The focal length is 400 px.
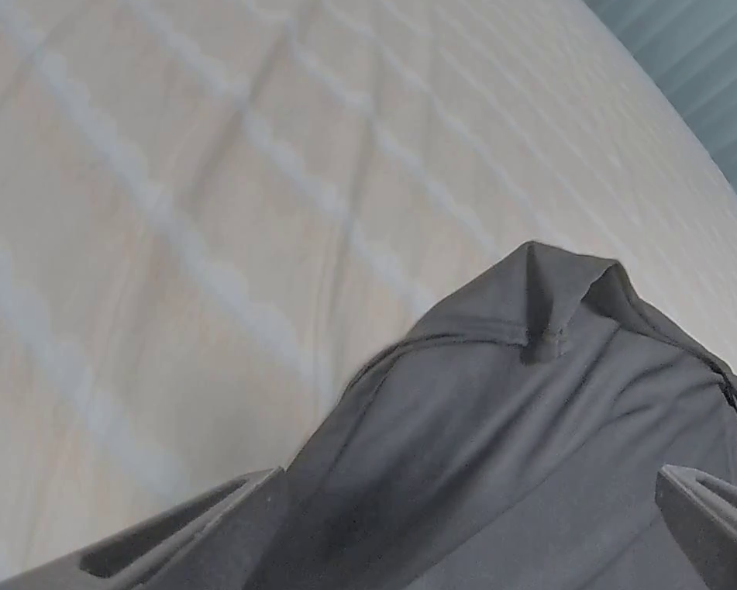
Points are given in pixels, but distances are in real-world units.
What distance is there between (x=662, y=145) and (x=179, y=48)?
0.784 m

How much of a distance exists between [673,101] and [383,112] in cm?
142.1

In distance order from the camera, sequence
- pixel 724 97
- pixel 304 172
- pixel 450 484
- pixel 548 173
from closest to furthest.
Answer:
1. pixel 450 484
2. pixel 304 172
3. pixel 548 173
4. pixel 724 97

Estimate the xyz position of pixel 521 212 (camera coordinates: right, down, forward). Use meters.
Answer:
(0.118, -0.065, 0.296)

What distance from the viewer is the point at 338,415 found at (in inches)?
6.88

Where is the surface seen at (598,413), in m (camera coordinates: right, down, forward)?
(0.151, 0.082, 0.235)

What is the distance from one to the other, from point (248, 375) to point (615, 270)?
228mm

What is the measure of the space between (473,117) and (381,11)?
5.40 inches

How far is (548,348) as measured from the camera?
0.775 ft

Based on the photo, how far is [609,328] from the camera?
10.99 inches

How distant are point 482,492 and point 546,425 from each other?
0.207ft

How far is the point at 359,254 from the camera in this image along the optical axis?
0.220 m

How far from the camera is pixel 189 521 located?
0.075 meters

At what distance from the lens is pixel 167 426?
0.503 feet

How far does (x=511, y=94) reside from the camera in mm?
372

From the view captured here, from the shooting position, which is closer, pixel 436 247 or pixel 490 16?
pixel 436 247

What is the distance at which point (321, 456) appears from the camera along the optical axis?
0.166 m

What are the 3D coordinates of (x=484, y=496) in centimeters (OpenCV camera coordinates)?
(5.5, 10.3, 18.5)

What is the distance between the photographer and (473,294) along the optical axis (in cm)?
23.2

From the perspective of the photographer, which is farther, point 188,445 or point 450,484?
point 450,484

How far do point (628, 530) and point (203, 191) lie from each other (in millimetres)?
330

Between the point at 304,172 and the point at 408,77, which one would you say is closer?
the point at 304,172

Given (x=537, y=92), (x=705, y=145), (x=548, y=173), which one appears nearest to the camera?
(x=548, y=173)
